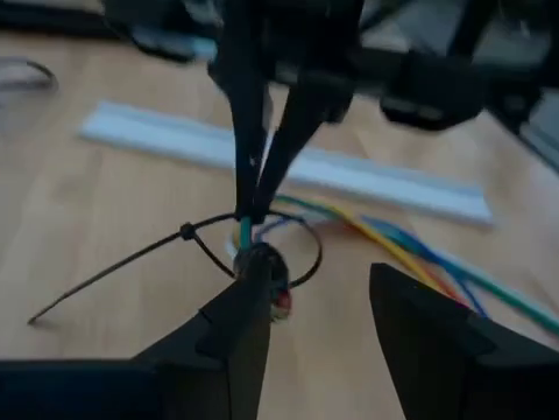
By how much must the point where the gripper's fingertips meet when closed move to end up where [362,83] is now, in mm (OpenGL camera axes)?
(28, 82, -74)

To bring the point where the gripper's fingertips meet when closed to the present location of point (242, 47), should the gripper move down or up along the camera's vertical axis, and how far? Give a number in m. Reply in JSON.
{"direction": "up", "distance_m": 0.099}

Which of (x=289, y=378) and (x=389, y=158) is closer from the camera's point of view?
(x=289, y=378)

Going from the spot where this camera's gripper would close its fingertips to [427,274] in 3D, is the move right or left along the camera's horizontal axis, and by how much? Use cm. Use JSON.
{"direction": "right", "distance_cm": 10.1}

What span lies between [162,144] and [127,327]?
0.613 feet

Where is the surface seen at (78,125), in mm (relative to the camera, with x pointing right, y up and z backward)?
(-187, 79, -355)

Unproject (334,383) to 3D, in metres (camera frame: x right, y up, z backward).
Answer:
(0.031, -0.097, -0.210)

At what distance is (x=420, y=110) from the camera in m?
0.196

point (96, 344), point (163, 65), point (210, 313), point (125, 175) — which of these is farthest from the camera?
point (163, 65)

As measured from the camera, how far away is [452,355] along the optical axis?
0.063 metres

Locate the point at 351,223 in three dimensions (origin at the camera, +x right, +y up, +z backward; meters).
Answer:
(0.060, -0.011, -0.316)

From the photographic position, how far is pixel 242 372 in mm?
68

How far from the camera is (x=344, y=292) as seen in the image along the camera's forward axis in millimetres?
260

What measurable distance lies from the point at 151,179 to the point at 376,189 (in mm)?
201

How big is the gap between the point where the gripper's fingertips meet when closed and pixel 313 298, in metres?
0.149

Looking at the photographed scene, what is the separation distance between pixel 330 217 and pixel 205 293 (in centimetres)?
12.8

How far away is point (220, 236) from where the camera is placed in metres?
0.280

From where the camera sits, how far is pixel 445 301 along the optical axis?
0.255 feet

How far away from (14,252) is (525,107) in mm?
817

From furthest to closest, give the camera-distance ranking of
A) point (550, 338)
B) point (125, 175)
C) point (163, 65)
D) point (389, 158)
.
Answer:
point (163, 65) > point (389, 158) > point (125, 175) > point (550, 338)

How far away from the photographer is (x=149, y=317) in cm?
22.2

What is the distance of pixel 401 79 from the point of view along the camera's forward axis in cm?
18.1

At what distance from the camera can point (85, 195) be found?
289 millimetres

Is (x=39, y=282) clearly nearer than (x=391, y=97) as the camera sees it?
No

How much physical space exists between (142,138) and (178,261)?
0.151 metres

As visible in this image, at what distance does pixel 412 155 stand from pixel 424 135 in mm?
62

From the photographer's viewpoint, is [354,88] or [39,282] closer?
[354,88]
